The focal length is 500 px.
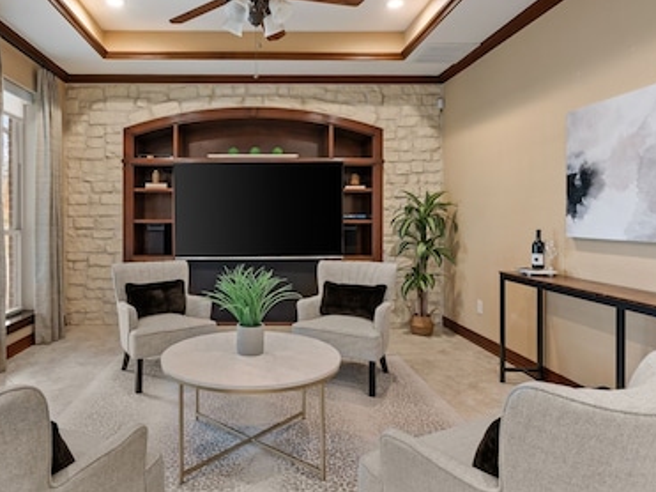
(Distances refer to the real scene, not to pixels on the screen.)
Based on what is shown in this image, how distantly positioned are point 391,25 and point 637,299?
10.3ft

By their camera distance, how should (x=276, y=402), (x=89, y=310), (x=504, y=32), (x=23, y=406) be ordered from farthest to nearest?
(x=89, y=310)
(x=504, y=32)
(x=276, y=402)
(x=23, y=406)

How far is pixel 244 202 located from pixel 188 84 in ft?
4.60

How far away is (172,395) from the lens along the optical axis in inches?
129

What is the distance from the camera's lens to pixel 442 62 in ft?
16.3

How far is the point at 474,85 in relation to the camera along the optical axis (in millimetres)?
4828

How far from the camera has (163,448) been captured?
2.56 m

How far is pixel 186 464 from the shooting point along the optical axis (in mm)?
2422

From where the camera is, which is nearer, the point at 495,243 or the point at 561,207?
the point at 561,207

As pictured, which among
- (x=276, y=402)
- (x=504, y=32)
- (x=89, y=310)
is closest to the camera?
(x=276, y=402)

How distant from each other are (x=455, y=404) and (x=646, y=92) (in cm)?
210

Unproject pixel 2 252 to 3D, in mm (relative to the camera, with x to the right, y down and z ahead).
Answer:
(-2461, 51, 3470)

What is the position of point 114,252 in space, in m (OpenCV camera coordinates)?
(-2.27, 0.06, 5.02)

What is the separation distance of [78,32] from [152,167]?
5.72 feet

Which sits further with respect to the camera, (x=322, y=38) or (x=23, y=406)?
(x=322, y=38)

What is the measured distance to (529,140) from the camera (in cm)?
403

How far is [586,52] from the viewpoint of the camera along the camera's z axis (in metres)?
3.37

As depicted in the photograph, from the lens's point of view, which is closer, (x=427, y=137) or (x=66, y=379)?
(x=66, y=379)

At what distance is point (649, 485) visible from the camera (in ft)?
3.92

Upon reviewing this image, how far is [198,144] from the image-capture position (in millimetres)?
5432

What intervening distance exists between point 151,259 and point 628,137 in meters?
4.18

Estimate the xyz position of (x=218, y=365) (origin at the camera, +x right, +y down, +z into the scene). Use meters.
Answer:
(-0.54, 0.57, 2.40)

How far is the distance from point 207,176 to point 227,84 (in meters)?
1.01
